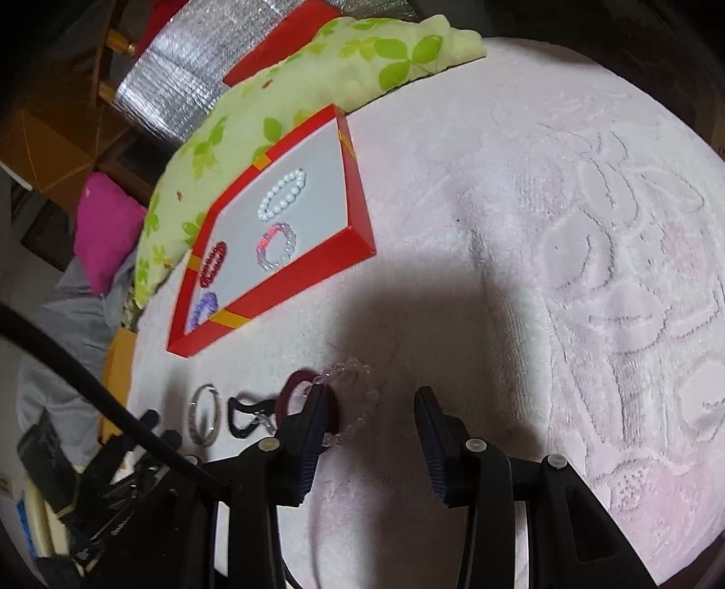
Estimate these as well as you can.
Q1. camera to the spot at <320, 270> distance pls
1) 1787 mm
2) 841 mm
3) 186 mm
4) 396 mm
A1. 3)

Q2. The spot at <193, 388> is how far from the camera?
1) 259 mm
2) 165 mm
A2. 1)

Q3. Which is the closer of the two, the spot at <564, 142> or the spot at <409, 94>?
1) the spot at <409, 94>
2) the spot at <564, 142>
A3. 2)

